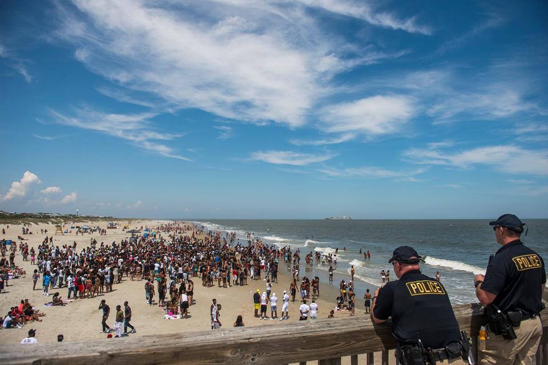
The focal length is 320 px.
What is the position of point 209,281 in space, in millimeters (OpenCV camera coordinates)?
(-4879, 7479, 24281)

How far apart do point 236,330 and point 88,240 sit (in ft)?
184

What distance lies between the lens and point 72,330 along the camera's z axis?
14.6 m

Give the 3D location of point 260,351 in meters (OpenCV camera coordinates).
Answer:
(-0.09, 1.10, 2.11)

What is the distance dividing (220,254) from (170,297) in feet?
51.3

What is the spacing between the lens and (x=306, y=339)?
86.6 inches

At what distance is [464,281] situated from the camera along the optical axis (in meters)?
28.8

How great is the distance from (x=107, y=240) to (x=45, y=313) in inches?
1534

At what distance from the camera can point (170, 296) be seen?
20047mm

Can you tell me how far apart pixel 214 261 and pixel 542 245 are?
64.5 m

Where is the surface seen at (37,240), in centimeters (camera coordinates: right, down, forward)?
(-3305, 807, 4516)

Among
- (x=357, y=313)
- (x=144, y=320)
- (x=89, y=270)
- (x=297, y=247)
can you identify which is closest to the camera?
(x=144, y=320)

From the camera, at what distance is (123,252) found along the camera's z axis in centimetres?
3294

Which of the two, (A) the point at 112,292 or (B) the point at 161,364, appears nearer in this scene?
(B) the point at 161,364

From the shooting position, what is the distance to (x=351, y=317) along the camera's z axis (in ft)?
8.47

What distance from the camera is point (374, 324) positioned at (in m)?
2.42

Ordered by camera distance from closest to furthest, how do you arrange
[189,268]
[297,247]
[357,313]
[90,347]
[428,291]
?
[90,347], [428,291], [357,313], [189,268], [297,247]

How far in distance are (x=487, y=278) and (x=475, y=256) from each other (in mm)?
55735

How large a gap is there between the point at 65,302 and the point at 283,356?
20.9 meters

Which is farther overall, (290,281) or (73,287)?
(290,281)

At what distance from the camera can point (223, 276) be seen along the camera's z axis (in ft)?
79.0

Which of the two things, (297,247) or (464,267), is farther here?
(297,247)

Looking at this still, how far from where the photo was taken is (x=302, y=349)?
2189 millimetres
